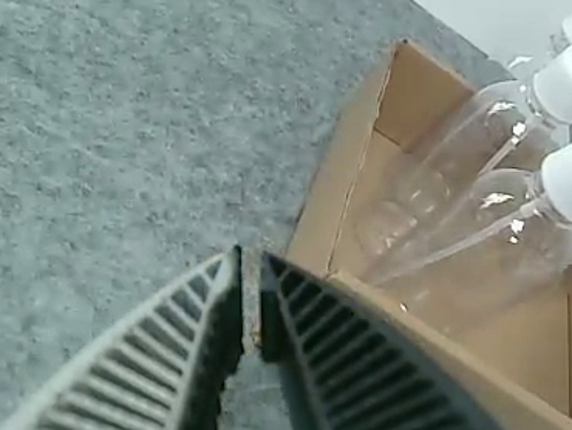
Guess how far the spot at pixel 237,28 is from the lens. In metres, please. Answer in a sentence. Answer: The depth of the spot at pixel 237,28 is 0.321 m.
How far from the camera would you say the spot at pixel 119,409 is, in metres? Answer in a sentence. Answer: From the lens, the spot at pixel 119,409 is about 0.093 m away.
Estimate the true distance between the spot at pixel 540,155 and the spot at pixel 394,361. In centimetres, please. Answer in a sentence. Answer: In the real scene, the spot at pixel 540,155 and the spot at pixel 394,361 are separated by 15.7 cm, point to point.
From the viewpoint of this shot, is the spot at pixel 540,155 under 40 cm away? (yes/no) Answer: Yes
